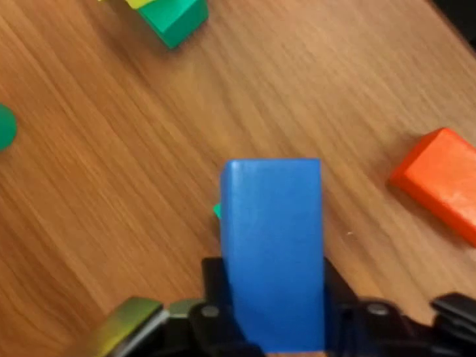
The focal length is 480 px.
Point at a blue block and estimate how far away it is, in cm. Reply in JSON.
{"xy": [274, 229], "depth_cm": 15.5}
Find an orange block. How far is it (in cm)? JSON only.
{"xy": [475, 192], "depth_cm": 22.0}
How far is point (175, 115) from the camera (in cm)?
28.0
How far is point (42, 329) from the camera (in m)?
0.299
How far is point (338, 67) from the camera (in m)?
0.262
